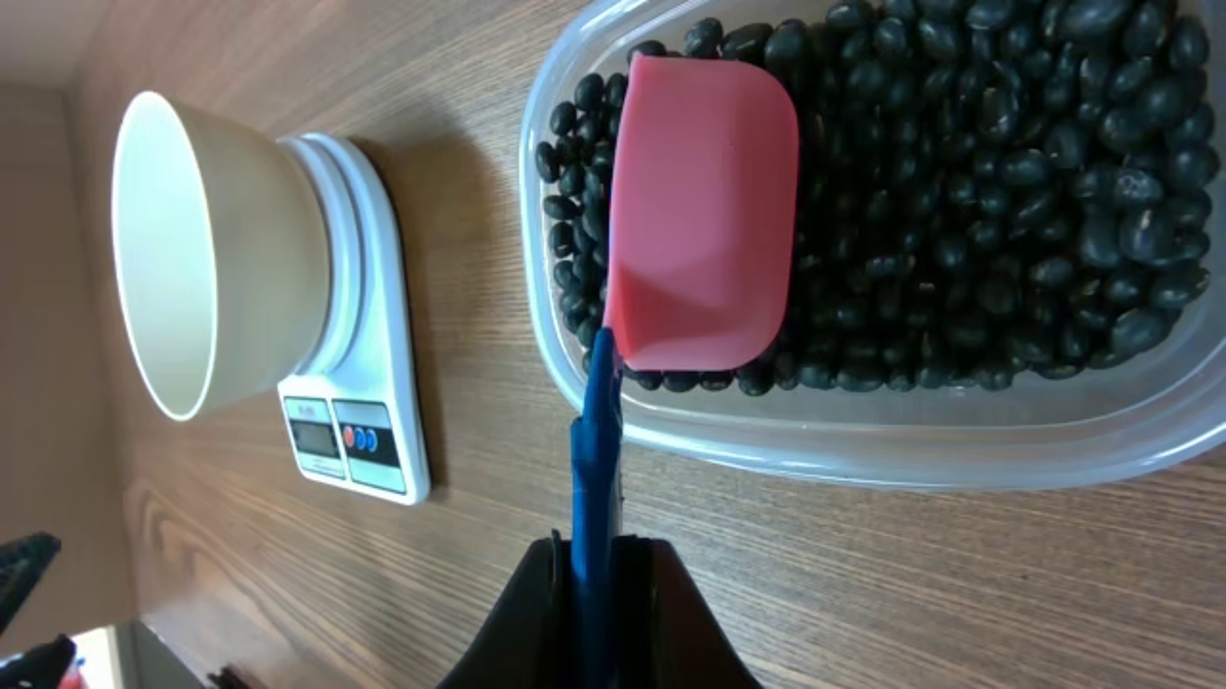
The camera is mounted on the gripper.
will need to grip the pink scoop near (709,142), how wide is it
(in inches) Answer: ~1.5 inches
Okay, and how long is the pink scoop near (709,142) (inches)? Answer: ~2.6 inches
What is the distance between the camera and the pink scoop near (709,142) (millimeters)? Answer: ~128 millimeters
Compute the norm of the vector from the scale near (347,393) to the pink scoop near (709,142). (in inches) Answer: ~12.0 inches
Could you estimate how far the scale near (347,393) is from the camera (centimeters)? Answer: ~36.7 centimeters
